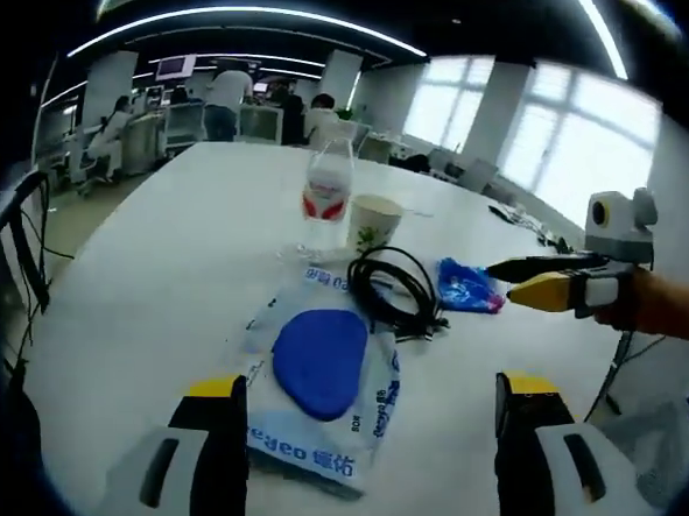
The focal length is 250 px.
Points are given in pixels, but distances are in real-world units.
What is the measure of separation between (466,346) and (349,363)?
0.152 metres

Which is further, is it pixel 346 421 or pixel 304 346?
pixel 304 346

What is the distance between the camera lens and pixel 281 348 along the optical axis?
18.2 centimetres

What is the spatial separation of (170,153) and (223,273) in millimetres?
2912

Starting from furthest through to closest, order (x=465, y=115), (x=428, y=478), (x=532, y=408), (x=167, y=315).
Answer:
(x=465, y=115), (x=167, y=315), (x=428, y=478), (x=532, y=408)

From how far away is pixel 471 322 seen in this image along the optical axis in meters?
0.289

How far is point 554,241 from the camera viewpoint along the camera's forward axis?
3.263ft

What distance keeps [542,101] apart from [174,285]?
334.2 centimetres

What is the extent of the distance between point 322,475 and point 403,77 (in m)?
5.670

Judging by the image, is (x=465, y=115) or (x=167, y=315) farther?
(x=465, y=115)

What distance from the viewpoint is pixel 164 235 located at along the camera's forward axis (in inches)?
11.06

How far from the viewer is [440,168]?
2.750m

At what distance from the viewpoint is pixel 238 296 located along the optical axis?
23.4 centimetres

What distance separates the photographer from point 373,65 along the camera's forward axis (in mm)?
4752

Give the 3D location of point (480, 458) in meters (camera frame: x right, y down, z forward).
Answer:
(0.113, 0.169, 0.132)

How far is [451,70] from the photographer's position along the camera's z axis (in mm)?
2904

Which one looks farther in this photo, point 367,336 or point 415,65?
point 415,65

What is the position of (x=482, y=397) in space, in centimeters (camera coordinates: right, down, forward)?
(13.6, 13.9, 18.9)

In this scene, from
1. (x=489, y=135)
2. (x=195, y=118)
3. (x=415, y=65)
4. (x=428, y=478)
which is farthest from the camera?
(x=415, y=65)

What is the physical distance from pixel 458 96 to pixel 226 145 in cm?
362.6

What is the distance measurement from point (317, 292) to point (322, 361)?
8.1 centimetres

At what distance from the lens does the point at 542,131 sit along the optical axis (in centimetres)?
177.2

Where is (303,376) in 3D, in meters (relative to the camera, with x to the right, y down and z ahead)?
(-0.031, 0.087, 0.166)
